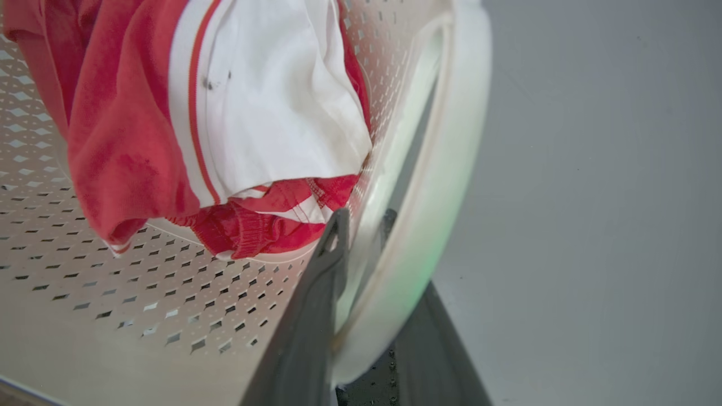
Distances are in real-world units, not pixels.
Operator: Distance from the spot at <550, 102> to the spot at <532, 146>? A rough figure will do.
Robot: 0.06 meters
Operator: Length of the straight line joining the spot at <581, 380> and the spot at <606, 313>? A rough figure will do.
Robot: 0.09 meters
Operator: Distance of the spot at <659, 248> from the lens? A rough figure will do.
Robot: 0.33 meters
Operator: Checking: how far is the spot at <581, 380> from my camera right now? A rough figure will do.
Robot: 0.33 meters
